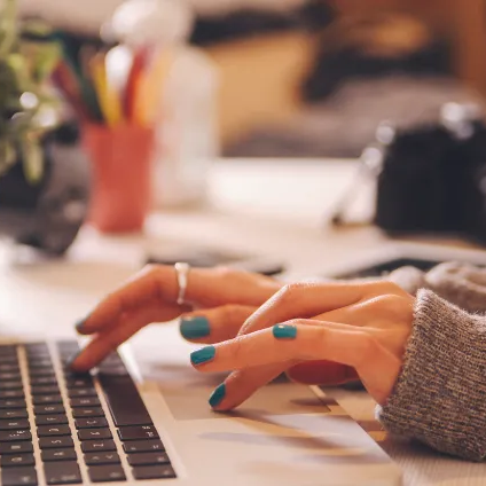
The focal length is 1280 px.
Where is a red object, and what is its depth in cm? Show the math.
Location: (119, 175)
Edges: (119, 125), (119, 232)
Span in pixels = 232 - 125 = 107 px
Actual span ≈ 9.0 cm
Depth = focal length × actual span / span in pixels = 1280 × 9.0 / 107 = 107.7 cm
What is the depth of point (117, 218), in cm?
108.3
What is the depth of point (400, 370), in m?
0.58
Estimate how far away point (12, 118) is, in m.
0.82
